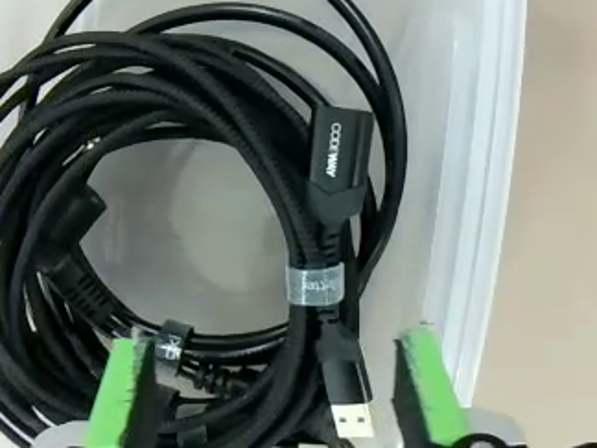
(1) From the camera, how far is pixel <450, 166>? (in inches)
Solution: About 7.3 in from the camera.
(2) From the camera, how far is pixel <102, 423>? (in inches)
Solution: About 4.5 in from the camera.
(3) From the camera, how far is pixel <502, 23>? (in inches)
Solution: About 6.4 in from the camera.
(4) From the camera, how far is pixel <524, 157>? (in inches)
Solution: About 10.7 in from the camera.
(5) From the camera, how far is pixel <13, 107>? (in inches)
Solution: About 8.9 in from the camera.
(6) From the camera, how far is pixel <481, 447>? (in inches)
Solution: About 4.2 in from the camera.
